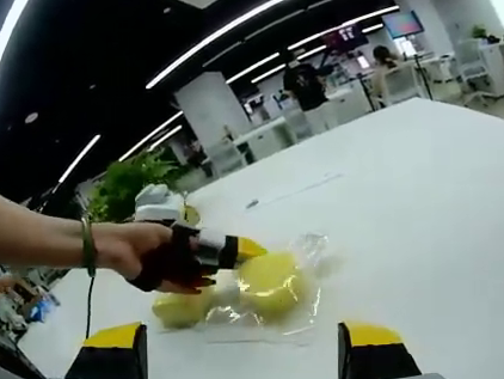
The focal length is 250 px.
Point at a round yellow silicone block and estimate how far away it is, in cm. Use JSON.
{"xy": [272, 285], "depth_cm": 27.2}
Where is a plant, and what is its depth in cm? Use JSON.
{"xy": [111, 205], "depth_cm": 82.1}
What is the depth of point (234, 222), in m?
0.631
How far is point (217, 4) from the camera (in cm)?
246.7
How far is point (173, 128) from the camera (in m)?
5.165
